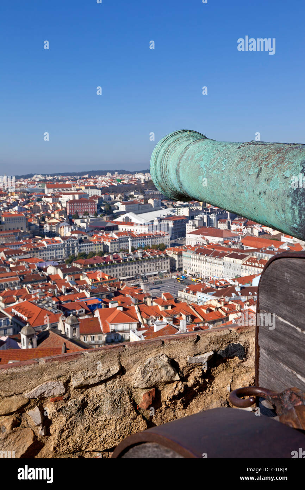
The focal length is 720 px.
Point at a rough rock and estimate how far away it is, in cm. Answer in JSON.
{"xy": [94, 421], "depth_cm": 398.2}
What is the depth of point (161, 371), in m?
4.014
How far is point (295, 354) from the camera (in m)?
3.765
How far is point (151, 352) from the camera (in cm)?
401.8
